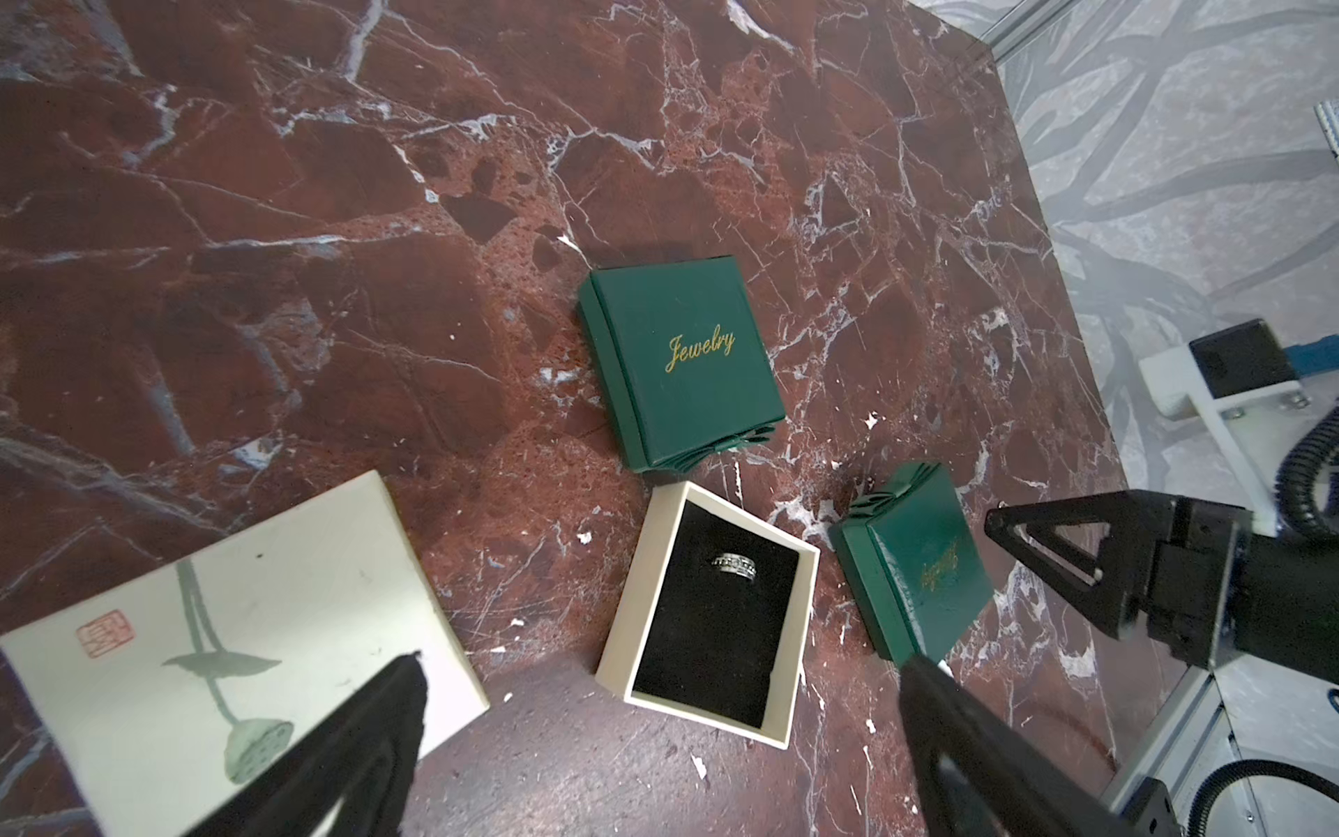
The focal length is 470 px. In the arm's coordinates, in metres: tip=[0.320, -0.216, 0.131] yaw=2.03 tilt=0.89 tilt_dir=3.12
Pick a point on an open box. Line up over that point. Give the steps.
Open box: at (647, 587)
Where the gripper would land: (525, 623)
Offset right in the image ≈ 0.045 m
Offset up in the image ≈ 0.014 m
Image right, in the arm's axes = (cos(yaw), sin(yaw)) = (cos(2.03), sin(2.03)) = (-0.443, 0.896)
Image up, in the arm's axes = (-sin(yaw), cos(yaw)) = (-0.896, -0.443)
Move = offset right × image right + offset up × image up = 0.045 × (-0.443, 0.896) + 0.014 × (-0.896, -0.443) = (-0.032, 0.034) m
Goal = tip + move = (0.320, -0.216) + (-0.032, 0.034) = (0.288, -0.182) m
Distance to move = √((-0.032)² + 0.034²) = 0.047 m
Lined up before moving (within 0.02 m)? 0.047 ≥ 0.02, so no
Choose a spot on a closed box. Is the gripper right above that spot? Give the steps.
Closed box: at (684, 362)
Where the gripper would land: (525, 623)
Offset right in the image ≈ 0.055 m
Offset up in the image ≈ 0.106 m
Image right, in the arm's axes = (cos(yaw), sin(yaw)) = (cos(2.03), sin(2.03)) = (-0.443, 0.896)
Image up, in the arm's axes = (-sin(yaw), cos(yaw)) = (-0.896, -0.443)
Move = offset right × image right + offset up × image up = 0.055 × (-0.443, 0.896) + 0.106 × (-0.896, -0.443) = (-0.119, 0.002) m
Goal = tip + move = (0.320, -0.216) + (-0.119, 0.002) = (0.201, -0.214) m
Distance to move = √((-0.119)² + 0.002²) = 0.119 m
Lined up (within 0.02 m)? 0.119 ≥ 0.02, so no
